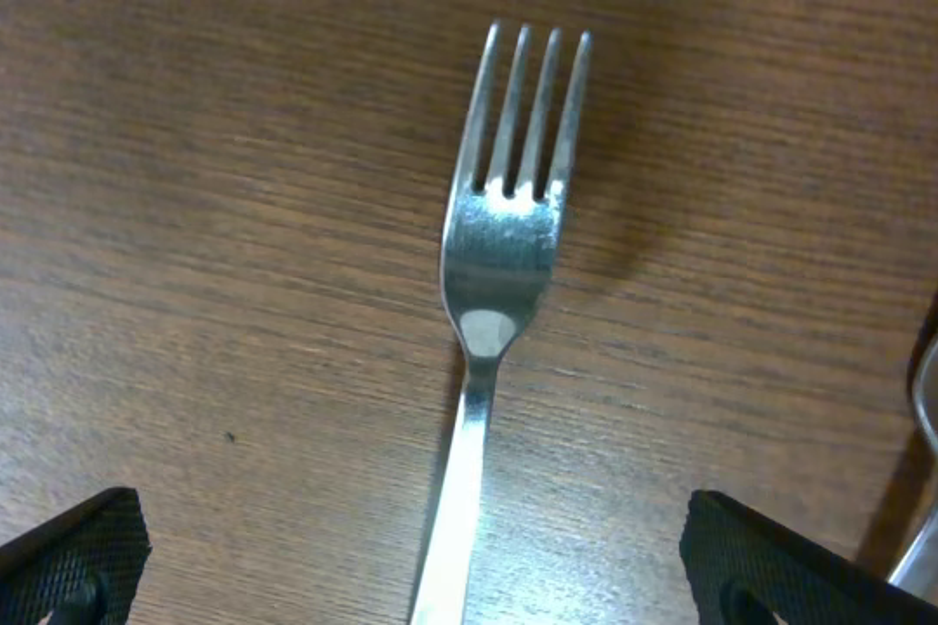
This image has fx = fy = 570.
Q: left or right: the silver metal fork at 501,242 position relative to gripper in the image?
A: Right
Q: Is the long shiny metal handle at 442,587 beyond a 0.11 meters straight-line reach from the fingertips of the gripper?
A: No
Q: Looking at the picture, is the silver metal fork at 501,242 down or up from the long shiny metal handle at 442,587? Just say which.
A: Up
